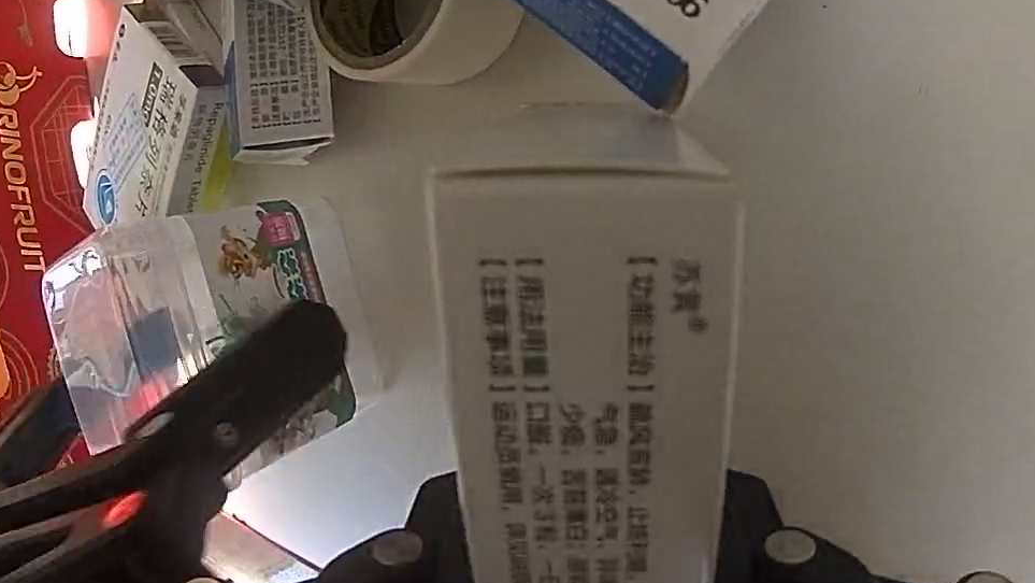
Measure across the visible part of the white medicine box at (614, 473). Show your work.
True span ~ 2.7 cm
Opposite edges: (458, 482), (727, 468)
Apparent span = sqrt((727 - 458)**2 + (482 - 468)**2) = 269 px
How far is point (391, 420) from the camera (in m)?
0.215
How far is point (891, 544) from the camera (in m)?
0.141
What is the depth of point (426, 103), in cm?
18.2
